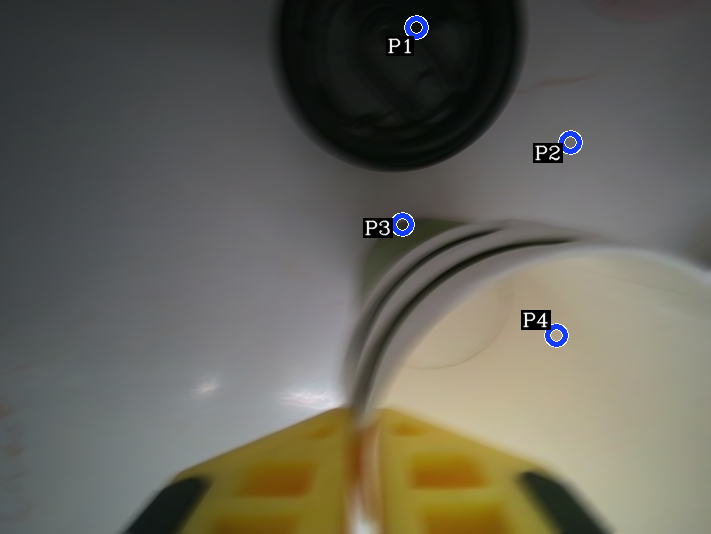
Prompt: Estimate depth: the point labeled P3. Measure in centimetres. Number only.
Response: 21.8

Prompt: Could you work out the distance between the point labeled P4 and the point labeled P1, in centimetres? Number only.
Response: 13.1

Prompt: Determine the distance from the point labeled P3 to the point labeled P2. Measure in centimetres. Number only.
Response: 9.2

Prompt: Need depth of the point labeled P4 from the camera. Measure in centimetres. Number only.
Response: 13.7

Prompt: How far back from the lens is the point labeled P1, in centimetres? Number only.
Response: 17.6

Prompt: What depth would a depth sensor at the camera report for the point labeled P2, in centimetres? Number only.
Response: 21.5

